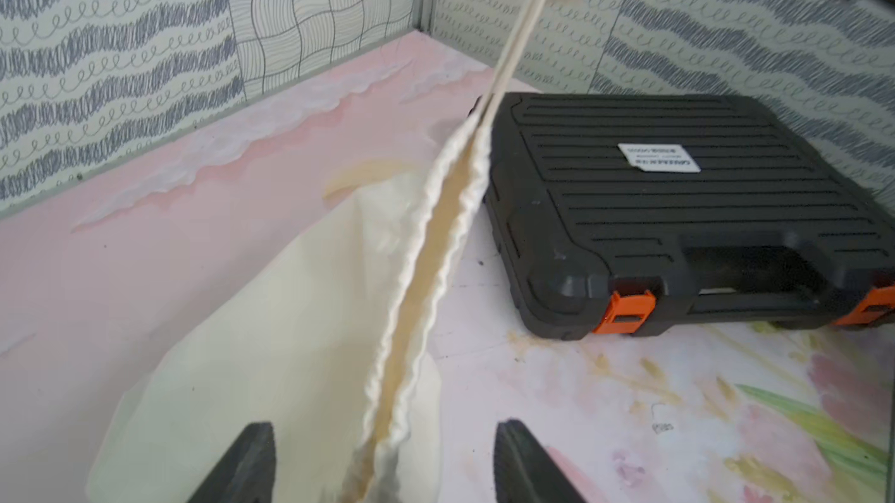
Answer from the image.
Where's the black ribbed hard case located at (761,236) relative to the claw, left or right?
Answer:
right
Along the gripper's pointing direction, would the black ribbed hard case lie beyond a 56 centimetres advance? Answer yes or no.
Answer:
No
